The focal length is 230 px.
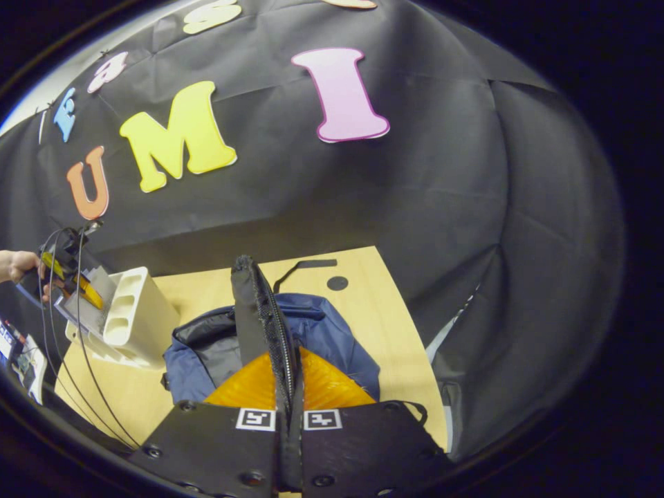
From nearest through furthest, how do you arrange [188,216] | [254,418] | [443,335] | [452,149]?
[254,418], [452,149], [188,216], [443,335]

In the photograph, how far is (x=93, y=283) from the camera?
305 millimetres

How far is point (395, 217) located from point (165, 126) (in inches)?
28.03

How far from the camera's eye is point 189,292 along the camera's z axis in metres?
0.611

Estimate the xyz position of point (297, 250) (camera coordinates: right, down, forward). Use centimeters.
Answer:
(-10.6, 0.5, 69.4)

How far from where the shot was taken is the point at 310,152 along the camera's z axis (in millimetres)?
498

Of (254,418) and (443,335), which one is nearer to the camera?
(254,418)

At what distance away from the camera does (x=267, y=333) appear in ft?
0.380

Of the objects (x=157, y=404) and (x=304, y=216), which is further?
(x=304, y=216)

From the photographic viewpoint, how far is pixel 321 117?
44.1 cm

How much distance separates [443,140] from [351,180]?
0.948 ft

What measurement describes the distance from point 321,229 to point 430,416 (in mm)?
581

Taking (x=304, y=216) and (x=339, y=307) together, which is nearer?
(x=339, y=307)

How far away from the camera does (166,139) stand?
1.451ft

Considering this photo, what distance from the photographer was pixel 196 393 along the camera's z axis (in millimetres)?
277

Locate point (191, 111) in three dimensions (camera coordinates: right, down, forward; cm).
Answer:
(-33.0, -42.7, 40.9)

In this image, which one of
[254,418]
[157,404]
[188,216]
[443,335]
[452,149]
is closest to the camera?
[254,418]

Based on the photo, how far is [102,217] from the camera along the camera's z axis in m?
0.537

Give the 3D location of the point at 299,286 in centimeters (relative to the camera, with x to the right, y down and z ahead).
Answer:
(-8.6, 11.1, 59.9)

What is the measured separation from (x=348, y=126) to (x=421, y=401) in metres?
0.631

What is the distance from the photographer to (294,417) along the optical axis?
0.064 m

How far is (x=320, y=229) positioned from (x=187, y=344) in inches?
18.86

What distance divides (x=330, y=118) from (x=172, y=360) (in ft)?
2.234
